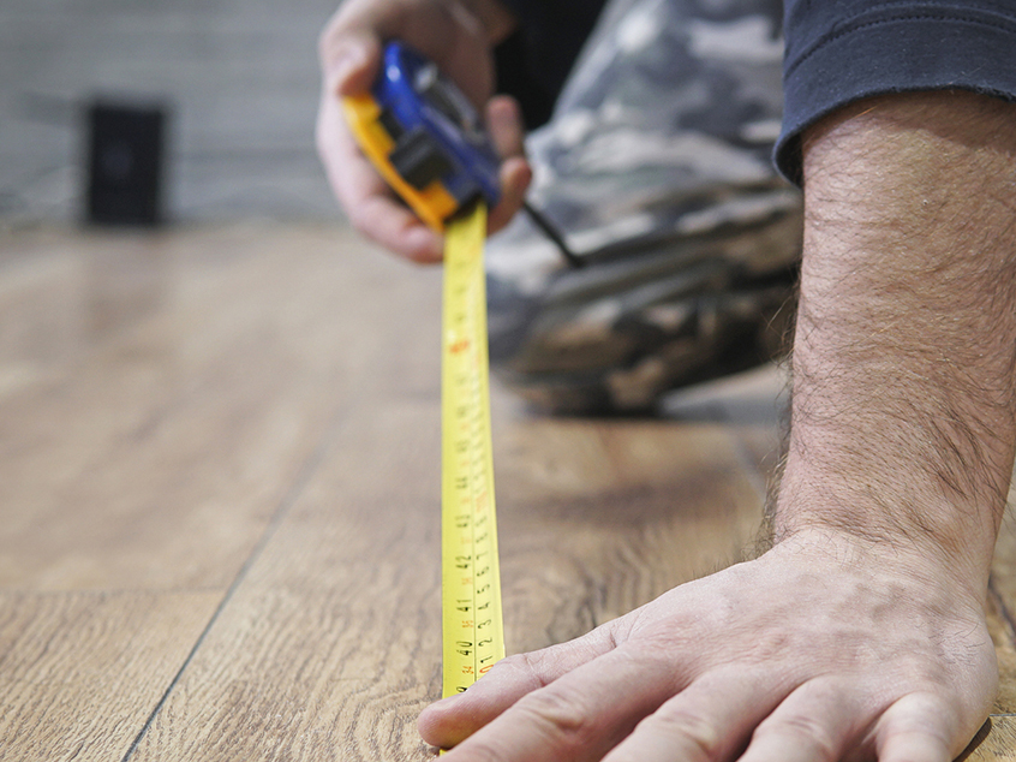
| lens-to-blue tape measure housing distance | 67.5 centimetres |
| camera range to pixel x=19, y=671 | 51.6 centimetres |
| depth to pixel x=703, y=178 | 82.8 centimetres |
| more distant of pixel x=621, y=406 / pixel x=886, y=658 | Pixel x=621, y=406 |
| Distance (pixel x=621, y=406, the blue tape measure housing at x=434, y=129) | 24.3 centimetres |
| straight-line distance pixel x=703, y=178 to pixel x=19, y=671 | 42.1 centimetres |
